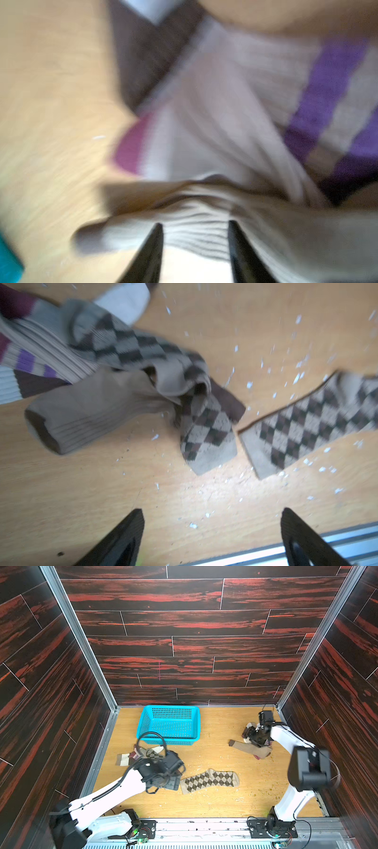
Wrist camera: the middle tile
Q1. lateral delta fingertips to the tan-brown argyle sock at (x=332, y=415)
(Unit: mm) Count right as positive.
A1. 197

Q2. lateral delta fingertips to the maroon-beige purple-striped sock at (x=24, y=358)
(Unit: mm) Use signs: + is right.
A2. -200

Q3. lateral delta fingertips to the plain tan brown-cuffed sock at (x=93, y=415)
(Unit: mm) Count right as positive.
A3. -155

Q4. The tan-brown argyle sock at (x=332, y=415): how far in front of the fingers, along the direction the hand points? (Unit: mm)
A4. 165

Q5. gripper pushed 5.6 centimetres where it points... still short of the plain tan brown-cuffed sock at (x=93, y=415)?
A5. Yes

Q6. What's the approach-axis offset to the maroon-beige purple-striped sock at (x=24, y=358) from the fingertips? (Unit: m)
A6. 0.125

